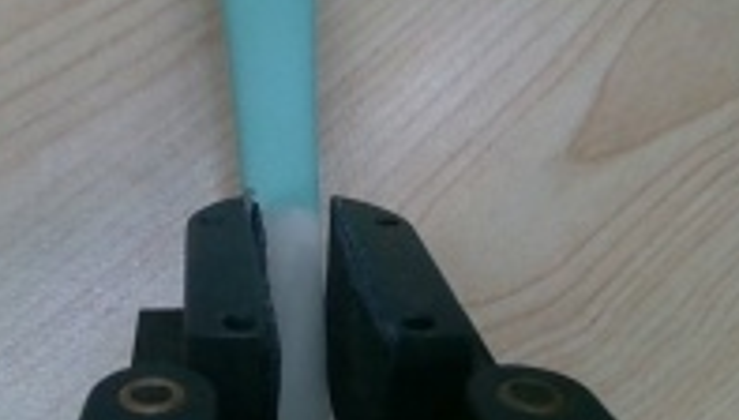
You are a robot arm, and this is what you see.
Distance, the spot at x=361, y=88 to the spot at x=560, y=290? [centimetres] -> 4.9 cm
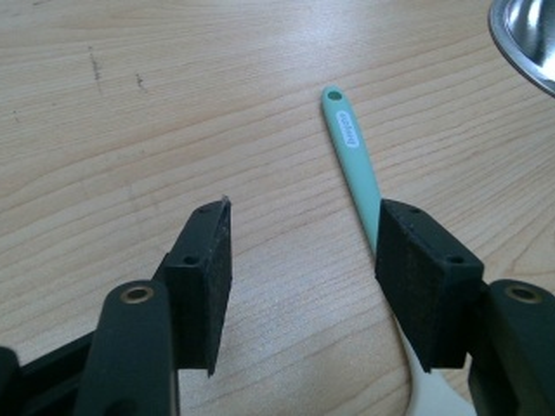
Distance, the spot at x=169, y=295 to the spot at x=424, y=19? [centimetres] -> 25.9 cm
